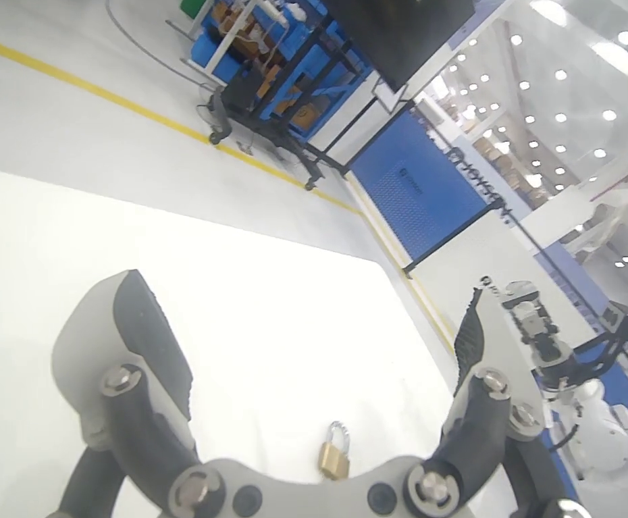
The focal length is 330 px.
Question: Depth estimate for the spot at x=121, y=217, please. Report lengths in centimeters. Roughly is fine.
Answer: 38cm

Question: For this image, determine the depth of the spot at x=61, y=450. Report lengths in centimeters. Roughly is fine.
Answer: 22cm

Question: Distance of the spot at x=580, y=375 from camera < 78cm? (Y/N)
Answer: Y

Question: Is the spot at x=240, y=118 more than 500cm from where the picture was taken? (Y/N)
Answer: N

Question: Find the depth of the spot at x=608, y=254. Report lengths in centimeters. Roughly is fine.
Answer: 538cm

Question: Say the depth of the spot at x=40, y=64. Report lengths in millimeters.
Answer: 1415mm

